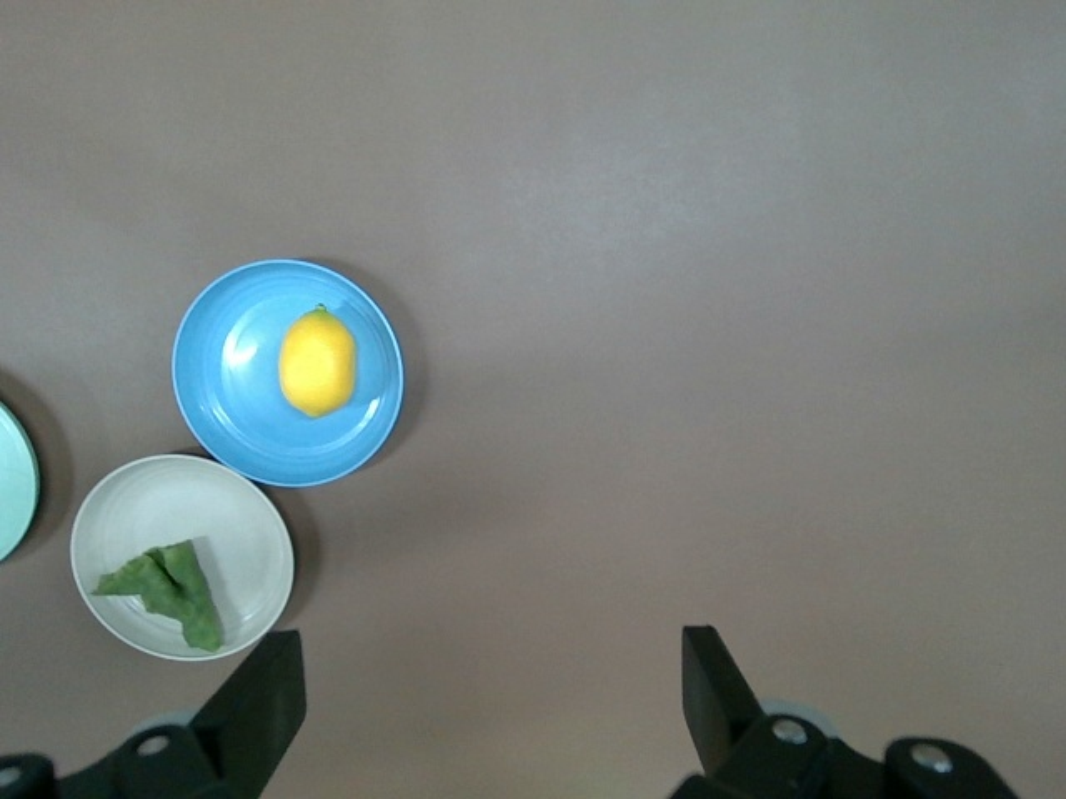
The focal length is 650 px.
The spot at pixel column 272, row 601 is 20 mm above the work surface.
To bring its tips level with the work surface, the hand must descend 426 mm.
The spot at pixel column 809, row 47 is 0 mm above the work surface.
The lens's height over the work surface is 578 mm.
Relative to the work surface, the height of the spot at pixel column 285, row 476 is 20 mm.
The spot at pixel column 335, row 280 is 15 mm above the work surface.
